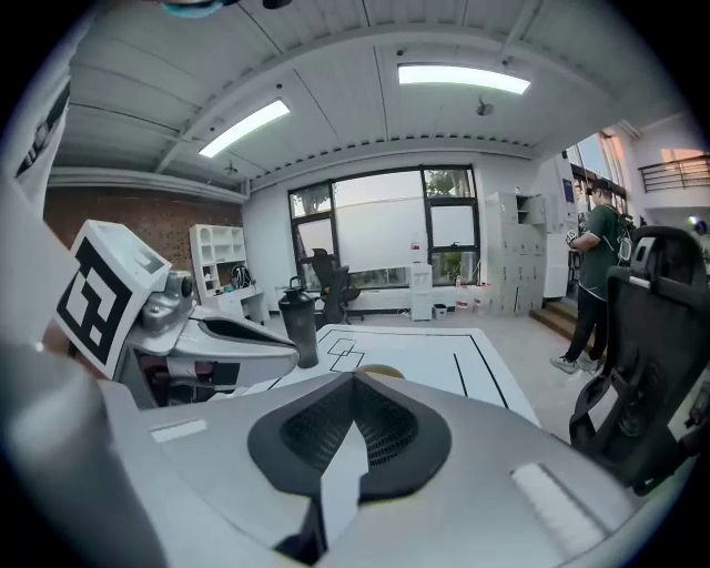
The scene depth at the point at x=262, y=389 is 0.3 meters.
The z-distance from the camera to the point at x=295, y=243 is 3.3 meters.
Along the camera's viewing axis, the point at x=392, y=317 is 2.7 meters out.
The point at x=392, y=317 and the point at x=262, y=389 are 2.5 meters apart.
The camera sees the point at x=405, y=183 at a depth of 2.6 meters.
The point at x=459, y=303 has a depth from the camera of 2.4 meters.
From the viewpoint of this photo, the point at x=485, y=332 is 1.7 meters away.
From the lens, the point at x=315, y=140 is about 2.0 meters away.
